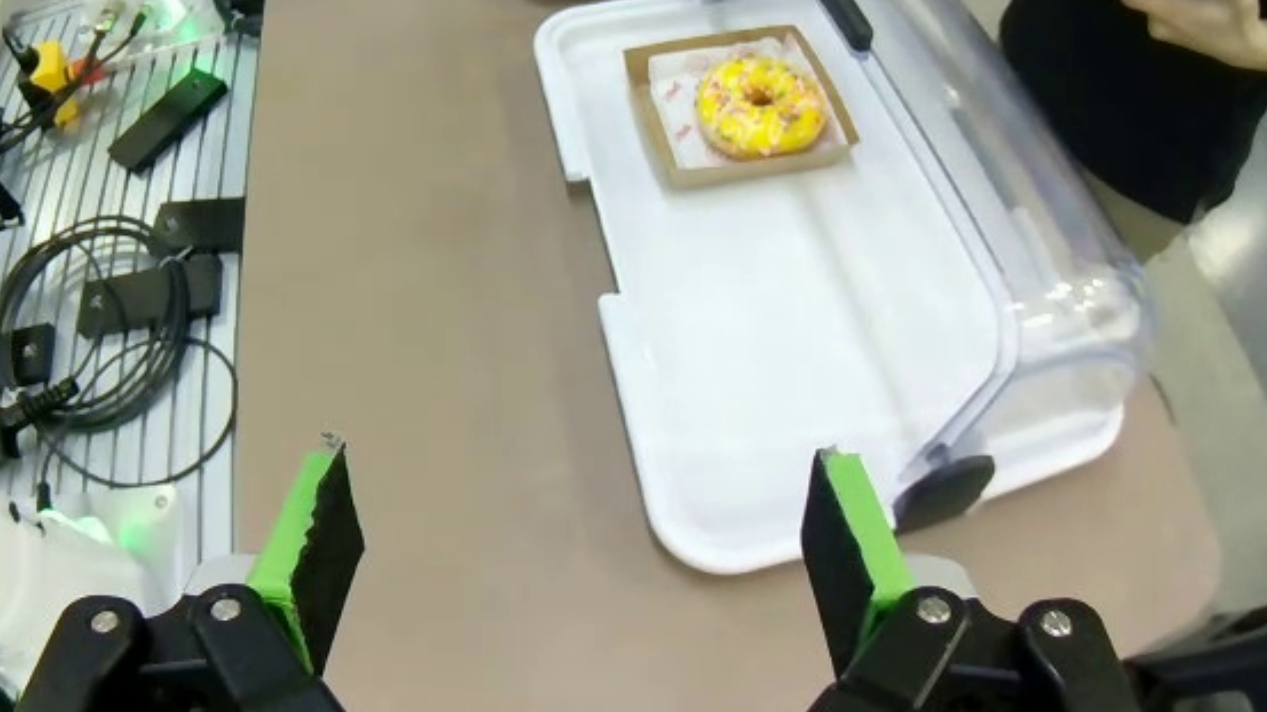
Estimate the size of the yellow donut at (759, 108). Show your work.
Actual size ~ 9.3 cm
Opposite edges: (697, 108), (825, 108)
Apparent size = 825 - 697 = 128 px
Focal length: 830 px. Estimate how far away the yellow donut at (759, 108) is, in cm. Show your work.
Depth = focal length * actual size / apparent size = 830 * 9.3 / 128 = 60.3 cm
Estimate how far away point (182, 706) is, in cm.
9.2
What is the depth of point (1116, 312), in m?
0.309
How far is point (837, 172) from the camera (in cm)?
56.7
